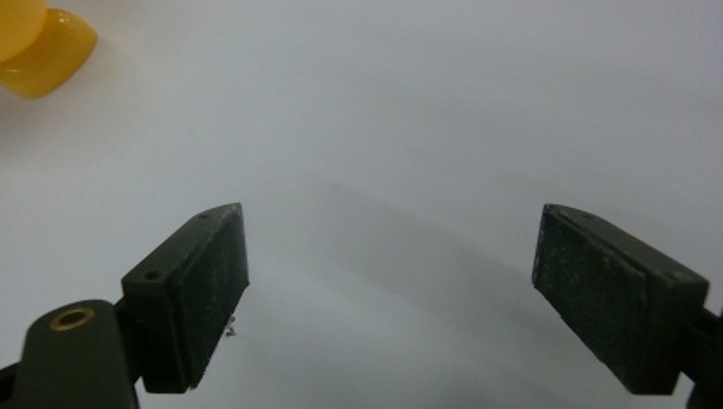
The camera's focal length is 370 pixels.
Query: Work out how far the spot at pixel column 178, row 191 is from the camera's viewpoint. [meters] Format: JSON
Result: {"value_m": 0.15}
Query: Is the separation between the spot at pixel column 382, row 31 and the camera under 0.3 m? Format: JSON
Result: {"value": true}
